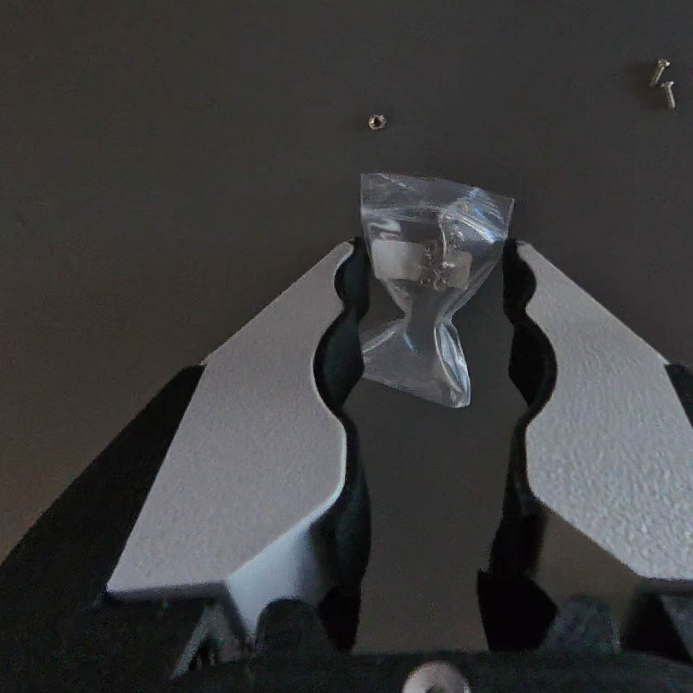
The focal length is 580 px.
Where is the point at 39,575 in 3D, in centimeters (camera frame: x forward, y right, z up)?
(7.3, -3.2, -2.4)

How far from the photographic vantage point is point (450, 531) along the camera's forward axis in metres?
0.172

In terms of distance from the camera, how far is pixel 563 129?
0.460 feet

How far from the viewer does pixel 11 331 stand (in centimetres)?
17.4

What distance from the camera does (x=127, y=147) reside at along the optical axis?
0.157 meters

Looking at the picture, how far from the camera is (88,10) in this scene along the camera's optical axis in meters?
0.150

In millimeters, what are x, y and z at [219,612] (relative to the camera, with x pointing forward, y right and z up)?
(68, -12, -28)

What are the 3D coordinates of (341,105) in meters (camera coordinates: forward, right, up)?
(0.147, 0.000, 0.063)

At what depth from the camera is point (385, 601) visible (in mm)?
180

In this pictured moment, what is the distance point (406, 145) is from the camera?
0.483 feet

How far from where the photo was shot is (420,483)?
169 mm

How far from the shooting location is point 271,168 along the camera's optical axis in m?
0.154
